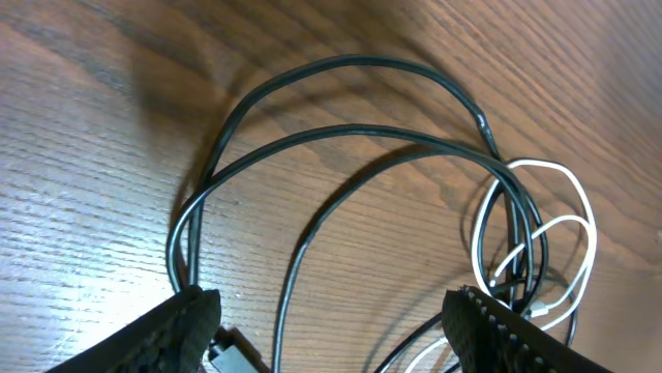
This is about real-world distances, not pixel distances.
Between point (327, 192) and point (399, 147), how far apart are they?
0.151 ft

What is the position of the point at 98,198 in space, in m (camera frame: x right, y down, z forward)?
(-0.089, 0.004, 0.126)

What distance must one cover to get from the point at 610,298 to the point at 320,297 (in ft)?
1.101

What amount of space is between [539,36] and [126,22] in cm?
21.4

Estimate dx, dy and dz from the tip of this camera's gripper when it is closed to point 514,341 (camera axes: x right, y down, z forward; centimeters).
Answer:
(3.8, -0.3, -2.8)

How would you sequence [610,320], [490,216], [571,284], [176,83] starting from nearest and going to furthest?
[176,83] → [490,216] → [571,284] → [610,320]

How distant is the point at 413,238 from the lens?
0.200 metres

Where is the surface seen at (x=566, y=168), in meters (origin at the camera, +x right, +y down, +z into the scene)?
(0.169, -0.014, 0.242)

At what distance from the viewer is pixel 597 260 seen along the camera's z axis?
12.04 inches

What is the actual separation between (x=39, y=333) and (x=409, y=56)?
19.8 centimetres

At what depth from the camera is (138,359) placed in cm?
6.3

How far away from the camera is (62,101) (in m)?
0.114

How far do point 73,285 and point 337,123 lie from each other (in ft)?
0.420

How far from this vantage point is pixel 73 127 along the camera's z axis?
0.385 feet

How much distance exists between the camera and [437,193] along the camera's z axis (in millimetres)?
198

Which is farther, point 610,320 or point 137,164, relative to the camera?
point 610,320

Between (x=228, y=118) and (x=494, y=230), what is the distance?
7.48 inches

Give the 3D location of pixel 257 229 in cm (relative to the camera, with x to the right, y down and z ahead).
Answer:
(-3.6, 2.0, 15.7)

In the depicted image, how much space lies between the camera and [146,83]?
12.2cm

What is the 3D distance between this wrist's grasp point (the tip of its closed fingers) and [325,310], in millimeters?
99

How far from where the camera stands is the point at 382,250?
0.633 ft

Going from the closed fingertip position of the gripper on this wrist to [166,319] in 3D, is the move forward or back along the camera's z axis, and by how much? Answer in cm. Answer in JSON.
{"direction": "back", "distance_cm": 2.2}

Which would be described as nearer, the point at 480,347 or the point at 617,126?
the point at 480,347

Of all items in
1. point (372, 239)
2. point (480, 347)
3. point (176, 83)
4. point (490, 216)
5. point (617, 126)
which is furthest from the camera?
point (617, 126)

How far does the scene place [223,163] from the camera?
14.2 centimetres

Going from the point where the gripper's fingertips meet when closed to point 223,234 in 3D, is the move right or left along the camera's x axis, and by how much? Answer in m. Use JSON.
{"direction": "left", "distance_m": 0.048}

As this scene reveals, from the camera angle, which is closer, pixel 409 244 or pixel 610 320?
pixel 409 244
